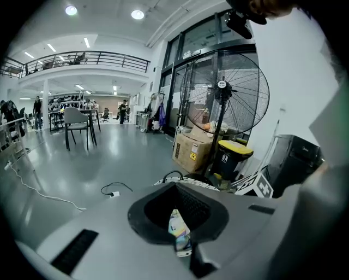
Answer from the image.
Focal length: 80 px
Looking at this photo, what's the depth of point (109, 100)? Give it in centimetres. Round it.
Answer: 491 cm.
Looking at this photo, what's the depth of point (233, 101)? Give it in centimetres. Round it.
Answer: 131 cm.
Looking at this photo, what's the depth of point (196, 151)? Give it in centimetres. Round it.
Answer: 103 cm.
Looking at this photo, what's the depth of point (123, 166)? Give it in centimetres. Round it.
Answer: 104 cm.
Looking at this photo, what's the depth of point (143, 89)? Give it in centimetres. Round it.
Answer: 436 cm.
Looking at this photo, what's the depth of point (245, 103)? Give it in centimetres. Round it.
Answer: 113 cm.
